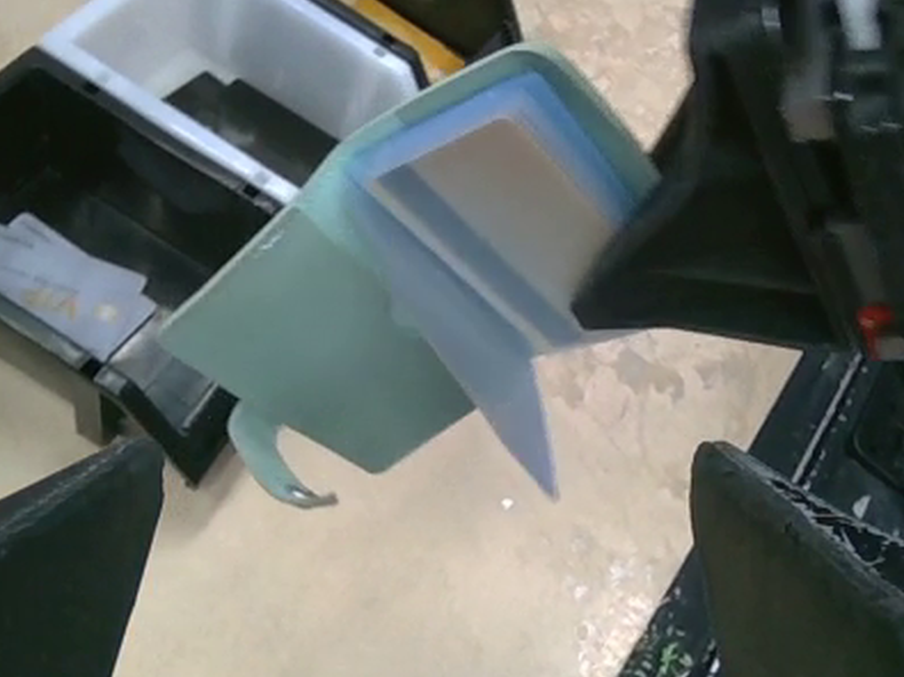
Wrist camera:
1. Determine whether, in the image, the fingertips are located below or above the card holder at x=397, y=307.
Below
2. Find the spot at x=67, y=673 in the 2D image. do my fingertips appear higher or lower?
Higher
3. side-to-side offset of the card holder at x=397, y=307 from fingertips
Left 1.5 centimeters
